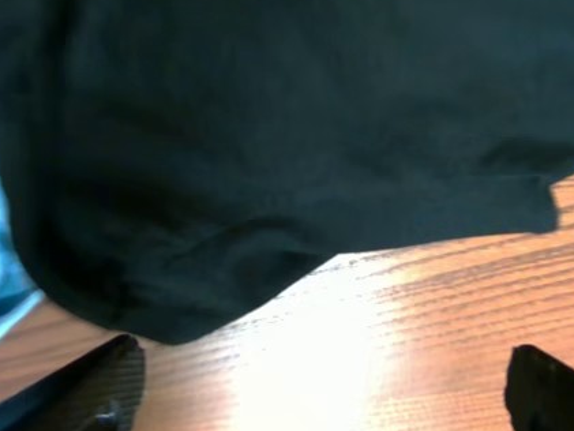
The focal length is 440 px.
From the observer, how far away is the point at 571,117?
0.184 meters

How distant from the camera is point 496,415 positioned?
26.1 centimetres

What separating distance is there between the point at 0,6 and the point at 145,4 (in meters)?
0.045

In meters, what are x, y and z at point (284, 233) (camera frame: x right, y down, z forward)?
(-0.001, 0.008, 0.194)

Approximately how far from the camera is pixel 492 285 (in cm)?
22.2

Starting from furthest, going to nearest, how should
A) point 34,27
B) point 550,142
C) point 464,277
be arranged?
point 464,277
point 550,142
point 34,27

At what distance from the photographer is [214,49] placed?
16.5cm

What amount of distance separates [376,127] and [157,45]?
0.293 ft

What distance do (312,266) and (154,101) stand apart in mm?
98

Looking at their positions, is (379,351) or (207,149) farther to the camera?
(379,351)

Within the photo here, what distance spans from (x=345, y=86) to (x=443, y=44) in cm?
4.3

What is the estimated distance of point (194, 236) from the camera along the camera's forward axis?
0.628 feet

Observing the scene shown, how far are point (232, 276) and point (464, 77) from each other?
0.426ft

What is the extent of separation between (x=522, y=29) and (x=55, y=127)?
186mm

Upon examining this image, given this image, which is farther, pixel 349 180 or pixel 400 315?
pixel 400 315

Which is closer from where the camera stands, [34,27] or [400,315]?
[34,27]

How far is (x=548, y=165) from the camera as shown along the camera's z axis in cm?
19.2

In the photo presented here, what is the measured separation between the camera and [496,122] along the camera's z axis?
0.183 metres

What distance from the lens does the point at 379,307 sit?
22.2 centimetres

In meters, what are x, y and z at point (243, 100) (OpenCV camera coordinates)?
(-0.016, -0.045, 0.173)

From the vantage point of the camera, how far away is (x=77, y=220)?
18.5 centimetres

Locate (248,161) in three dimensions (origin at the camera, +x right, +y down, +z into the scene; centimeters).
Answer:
(-1.5, -2.2, 18.2)

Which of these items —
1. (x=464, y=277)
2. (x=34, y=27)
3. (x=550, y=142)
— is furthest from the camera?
(x=464, y=277)
